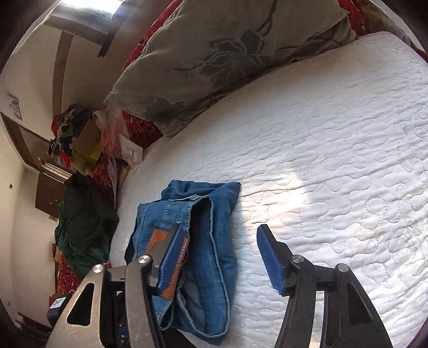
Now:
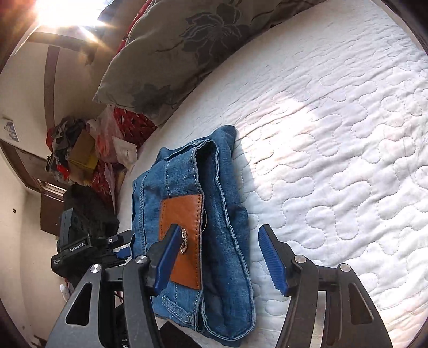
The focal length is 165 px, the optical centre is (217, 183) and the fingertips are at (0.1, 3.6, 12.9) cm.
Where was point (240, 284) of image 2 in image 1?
[221, 303]
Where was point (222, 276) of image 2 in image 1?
[208, 297]
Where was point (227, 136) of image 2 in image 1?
[230, 193]
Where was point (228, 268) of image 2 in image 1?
[213, 292]
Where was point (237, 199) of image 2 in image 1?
[228, 249]
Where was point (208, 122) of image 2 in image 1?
[218, 165]
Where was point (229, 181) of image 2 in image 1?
[222, 234]
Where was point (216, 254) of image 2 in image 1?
[204, 283]
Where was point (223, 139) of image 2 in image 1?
[225, 197]
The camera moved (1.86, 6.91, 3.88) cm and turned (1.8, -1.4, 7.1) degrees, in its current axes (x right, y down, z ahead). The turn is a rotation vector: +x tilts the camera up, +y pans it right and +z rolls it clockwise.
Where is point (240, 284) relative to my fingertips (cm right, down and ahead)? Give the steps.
Match in image 1: (221, 303)
Lens distortion: too large to triangulate
Estimated depth ≈ 11.1 cm
Right of the camera ≈ 1.8 cm
Down from the camera ≈ 8.0 cm
Offset = (right, down, depth) − fingertips = (1.8, 8.0, 11.1) − (0.1, 3.6, 12.9) = (1.7, 4.4, -1.8) cm
If I closed now, would that point be between the fingertips? no
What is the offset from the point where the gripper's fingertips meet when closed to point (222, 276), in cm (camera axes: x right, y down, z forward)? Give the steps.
Match in image 1: (208, 297)
Lens distortion: too large to triangulate
Estimated depth ≈ 12.0 cm
Right of the camera ≈ 0.5 cm
Down from the camera ≈ 7.7 cm
Offset = (right, down, depth) − fingertips = (0.5, 7.7, 12.0) − (0.1, 3.6, 12.9) = (0.4, 4.1, -0.9) cm
If I closed now, would that point be between the fingertips? no
